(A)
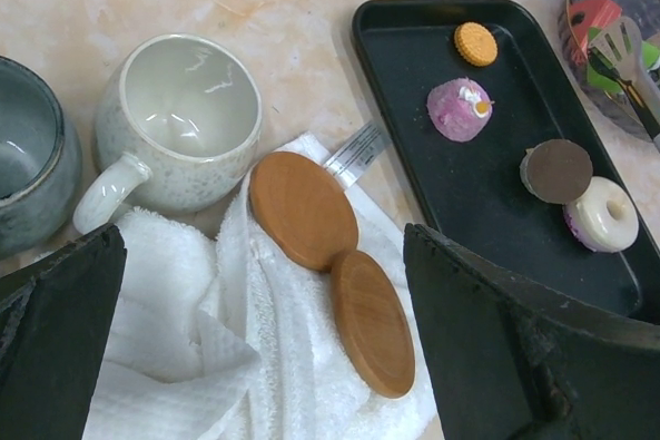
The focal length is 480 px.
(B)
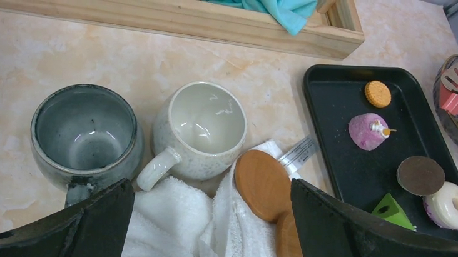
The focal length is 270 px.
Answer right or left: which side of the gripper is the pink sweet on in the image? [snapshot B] right
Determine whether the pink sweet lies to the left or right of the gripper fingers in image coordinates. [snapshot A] right
